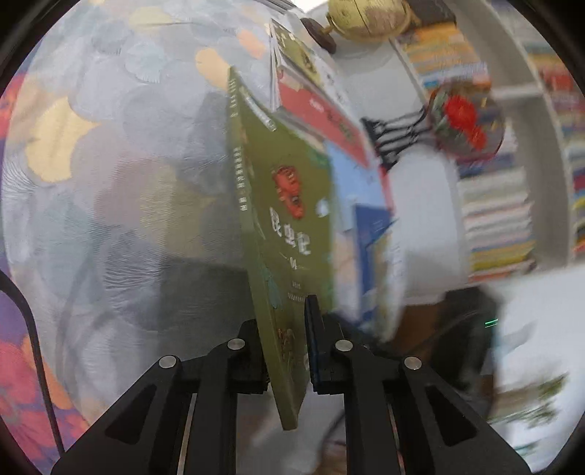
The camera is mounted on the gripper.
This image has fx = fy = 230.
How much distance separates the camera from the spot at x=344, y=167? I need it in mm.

288 mm.

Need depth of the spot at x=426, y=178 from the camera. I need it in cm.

47.8 cm.

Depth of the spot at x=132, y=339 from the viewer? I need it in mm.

89 mm.

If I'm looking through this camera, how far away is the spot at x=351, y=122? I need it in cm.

35.2 cm.

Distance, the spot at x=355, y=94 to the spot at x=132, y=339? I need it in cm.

66.8 cm.

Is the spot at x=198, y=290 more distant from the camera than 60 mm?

Yes.

